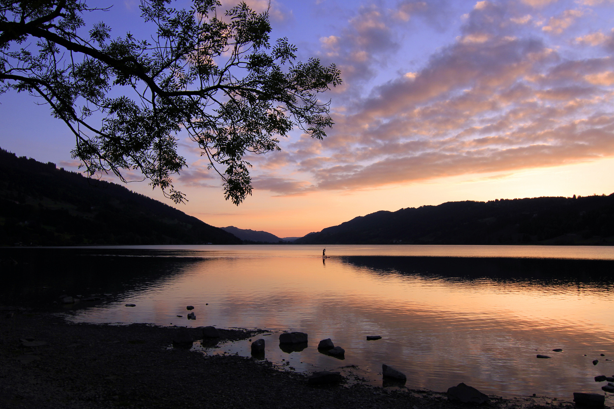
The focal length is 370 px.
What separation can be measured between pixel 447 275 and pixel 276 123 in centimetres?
6790

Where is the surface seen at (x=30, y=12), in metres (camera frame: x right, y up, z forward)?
(-9.39, 6.52, 12.78)

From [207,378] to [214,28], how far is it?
554 inches

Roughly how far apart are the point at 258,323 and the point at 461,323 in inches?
649

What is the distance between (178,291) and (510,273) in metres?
66.5

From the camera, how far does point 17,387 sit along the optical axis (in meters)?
12.7

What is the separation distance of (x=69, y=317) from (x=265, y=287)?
91.8 ft

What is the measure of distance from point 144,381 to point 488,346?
779 inches

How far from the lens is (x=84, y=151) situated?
1478cm

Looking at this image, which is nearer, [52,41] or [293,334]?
[52,41]

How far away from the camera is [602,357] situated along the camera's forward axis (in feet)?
68.9

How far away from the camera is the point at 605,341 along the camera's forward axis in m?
25.0

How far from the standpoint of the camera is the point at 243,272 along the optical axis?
79051mm

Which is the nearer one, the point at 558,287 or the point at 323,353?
the point at 323,353

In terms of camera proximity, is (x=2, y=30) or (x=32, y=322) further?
(x=32, y=322)

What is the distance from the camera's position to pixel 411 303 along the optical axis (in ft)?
133

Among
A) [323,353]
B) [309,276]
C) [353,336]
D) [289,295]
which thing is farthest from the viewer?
[309,276]

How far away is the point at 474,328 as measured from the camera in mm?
28738

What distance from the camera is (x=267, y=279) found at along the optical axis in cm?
6570

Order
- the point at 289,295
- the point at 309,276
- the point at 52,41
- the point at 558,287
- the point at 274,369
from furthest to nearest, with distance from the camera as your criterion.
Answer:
1. the point at 309,276
2. the point at 558,287
3. the point at 289,295
4. the point at 274,369
5. the point at 52,41

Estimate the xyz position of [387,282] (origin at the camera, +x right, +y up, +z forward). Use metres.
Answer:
(12.89, -12.58, 60.07)

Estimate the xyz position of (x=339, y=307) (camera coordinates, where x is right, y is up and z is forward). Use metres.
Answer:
(3.19, -10.29, 37.31)

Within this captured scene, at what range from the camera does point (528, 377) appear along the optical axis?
17.7 meters
